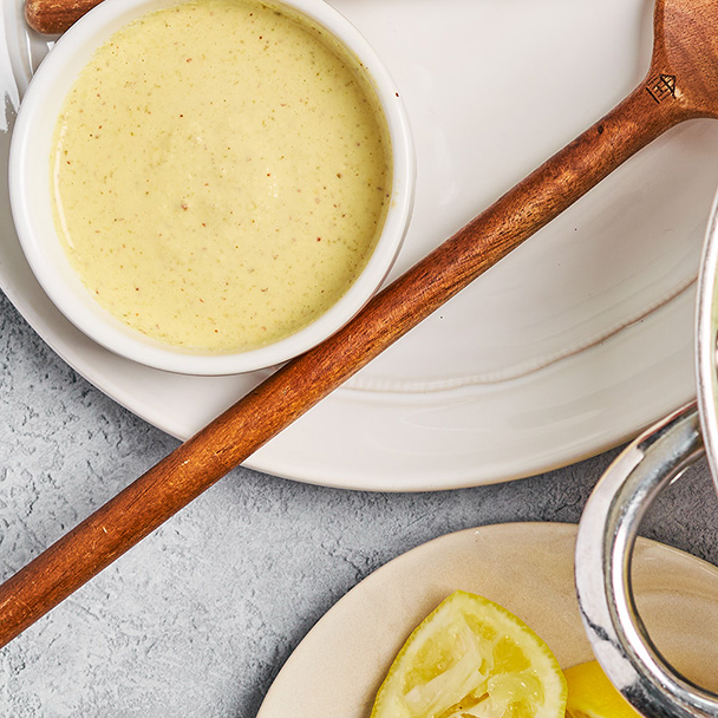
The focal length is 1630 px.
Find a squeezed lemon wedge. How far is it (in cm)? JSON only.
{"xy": [469, 690], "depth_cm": 40.4}
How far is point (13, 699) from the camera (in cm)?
42.8
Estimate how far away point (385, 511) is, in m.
0.419
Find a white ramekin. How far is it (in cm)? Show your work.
Position in the image: (41, 151)
Edges: (12, 180), (410, 151)
Apparent size = √((410 − 12)² + (180 − 151)²) = 399 px
Real size ≈ 9.1 cm
Depth = focal length × real size / apparent size = 1630 × 9.1 / 399 = 37.2 cm
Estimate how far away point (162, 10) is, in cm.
37.8
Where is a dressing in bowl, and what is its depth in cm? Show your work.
Position in the image: (213, 171)
Edges: (86, 331), (339, 17)
Apparent size = √((339 − 86)² + (331 − 17)²) = 403 px
Real size ≈ 9.4 cm
Depth = focal length × real size / apparent size = 1630 × 9.4 / 403 = 38.0 cm
